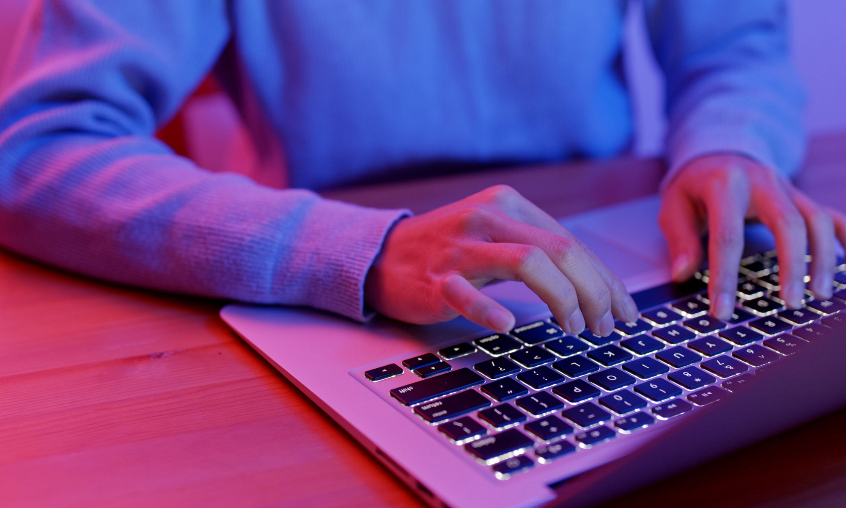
Query: Tell me if the backlit keyboard key at <436, 386> is nearer to the camera than 50cm. Reply YES or NO.
Result: YES.
Query: Tell me if point <129, 225> is nearer to the camera than 100cm. Reply YES or NO.
Result: YES.
Query: Tell me if point <112, 412> is nearer to the camera than 30cm. Reply YES or NO.
Result: NO.
Query: Tell me if point <97, 7> is nearer to the camera than 40cm. Reply YES or NO.
Result: NO.
Query: Tell me if point <290, 423> is nearer to the camera than 20cm. Reply YES or NO.
Result: NO.
Query: What is the true 3D distance from the backlit keyboard key at <436, 386> to point <129, 225>?
Result: 21.9cm.
Query: Using depth, how far is point <290, 423> from point <97, 7>?
Result: 34.6cm.
